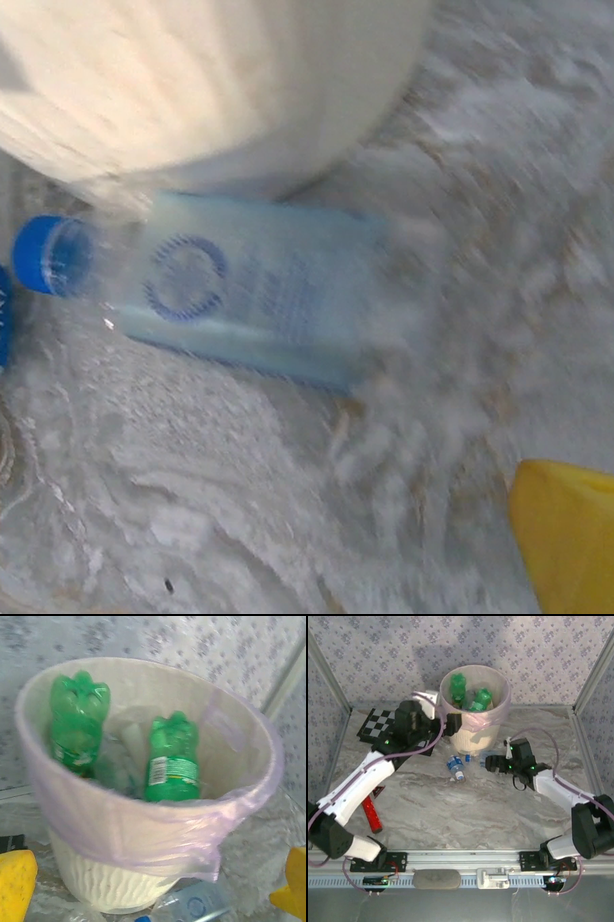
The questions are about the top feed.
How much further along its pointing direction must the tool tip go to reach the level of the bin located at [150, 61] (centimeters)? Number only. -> 8.7
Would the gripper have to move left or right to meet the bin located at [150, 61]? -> left
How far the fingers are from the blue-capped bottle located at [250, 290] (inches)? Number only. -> 2.9
